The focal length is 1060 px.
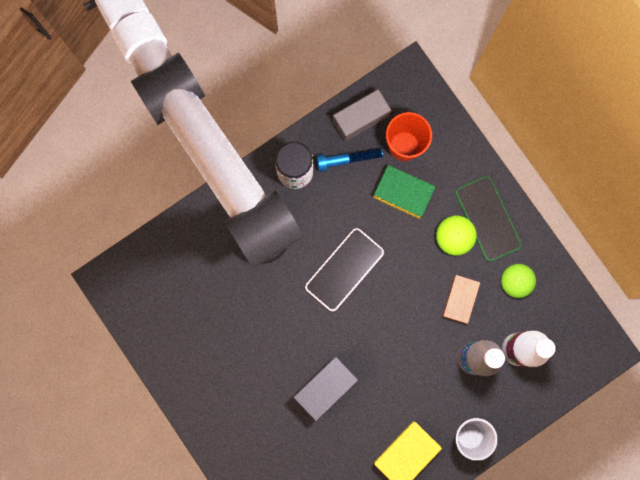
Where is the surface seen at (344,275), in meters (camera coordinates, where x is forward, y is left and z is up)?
(1.936, -0.045, -0.065)

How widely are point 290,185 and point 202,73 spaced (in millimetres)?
1096

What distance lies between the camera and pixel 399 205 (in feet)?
6.32

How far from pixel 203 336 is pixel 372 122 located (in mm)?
498

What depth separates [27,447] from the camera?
281.1 centimetres

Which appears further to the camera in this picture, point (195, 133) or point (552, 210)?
point (552, 210)

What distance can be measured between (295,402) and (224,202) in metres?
0.57

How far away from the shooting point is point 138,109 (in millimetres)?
2911

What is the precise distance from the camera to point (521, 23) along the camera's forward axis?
2318 millimetres

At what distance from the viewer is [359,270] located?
6.357 feet

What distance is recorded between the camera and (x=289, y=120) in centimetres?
290.9

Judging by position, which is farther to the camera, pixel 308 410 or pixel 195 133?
pixel 308 410

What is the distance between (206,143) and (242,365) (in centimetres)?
56.1

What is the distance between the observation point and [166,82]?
1.53 metres

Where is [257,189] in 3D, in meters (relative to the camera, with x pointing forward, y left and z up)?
(1.477, 0.087, 0.070)

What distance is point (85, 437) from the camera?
9.233ft

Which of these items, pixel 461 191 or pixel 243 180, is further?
pixel 461 191
